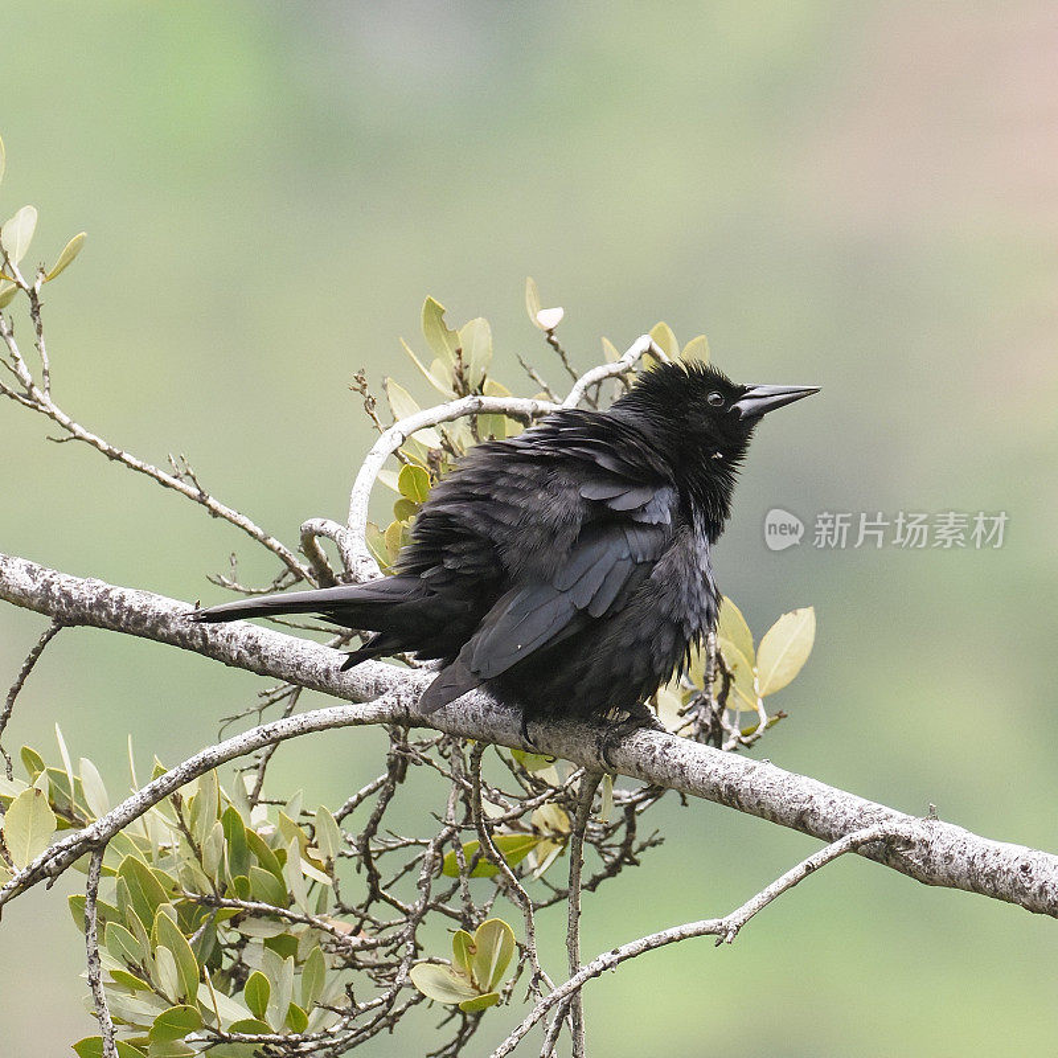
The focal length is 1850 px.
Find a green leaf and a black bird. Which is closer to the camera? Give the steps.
Green leaf: pixel (486, 866), depth ≈ 62.4 cm
Black bird: pixel (562, 554), depth ≈ 56.6 cm
Depths: 56.6 < 62.4
Answer: black bird
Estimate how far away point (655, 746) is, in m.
0.539
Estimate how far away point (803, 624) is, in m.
0.665
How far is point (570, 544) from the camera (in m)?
0.570
